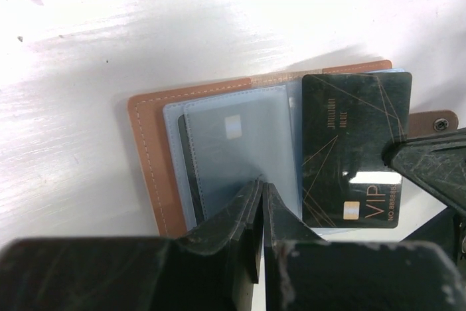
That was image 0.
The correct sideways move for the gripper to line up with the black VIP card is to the right.
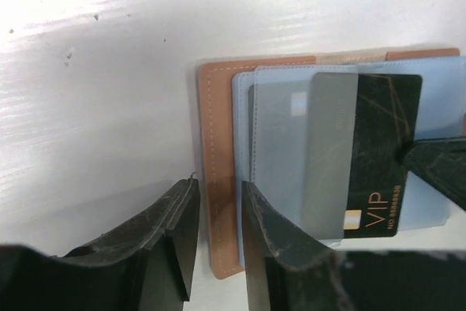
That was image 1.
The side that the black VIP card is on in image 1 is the right.
